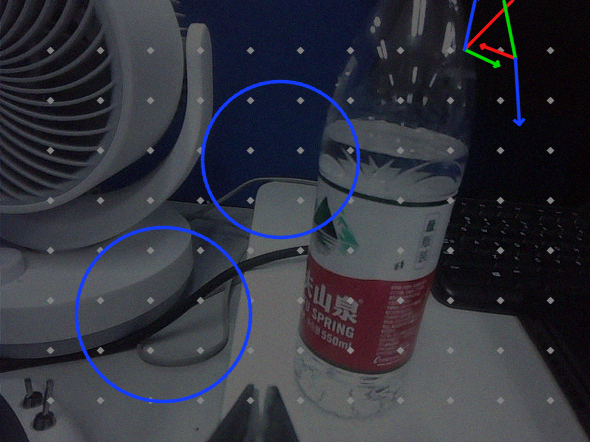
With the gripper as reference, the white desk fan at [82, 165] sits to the left.
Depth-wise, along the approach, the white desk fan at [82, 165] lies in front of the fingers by 0.183 m.
